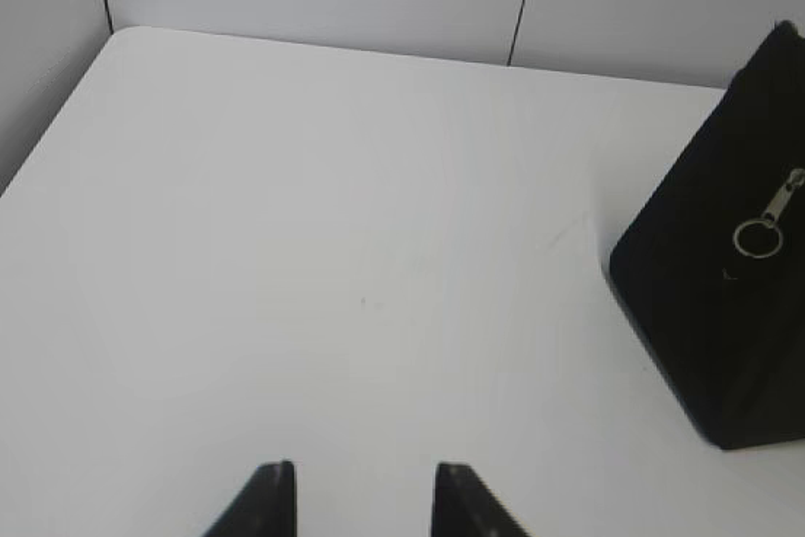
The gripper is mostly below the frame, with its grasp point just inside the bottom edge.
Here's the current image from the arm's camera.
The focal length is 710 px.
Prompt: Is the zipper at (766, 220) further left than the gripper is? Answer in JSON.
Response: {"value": false}

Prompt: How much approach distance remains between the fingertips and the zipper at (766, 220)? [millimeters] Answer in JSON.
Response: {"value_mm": 280}

